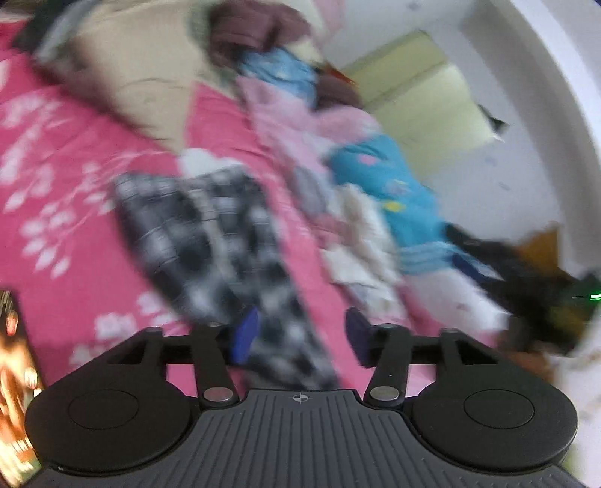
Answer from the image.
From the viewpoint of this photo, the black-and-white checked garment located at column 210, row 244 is 33cm away.
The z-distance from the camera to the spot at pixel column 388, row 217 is 78cm.
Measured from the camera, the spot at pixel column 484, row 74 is 180cm away.
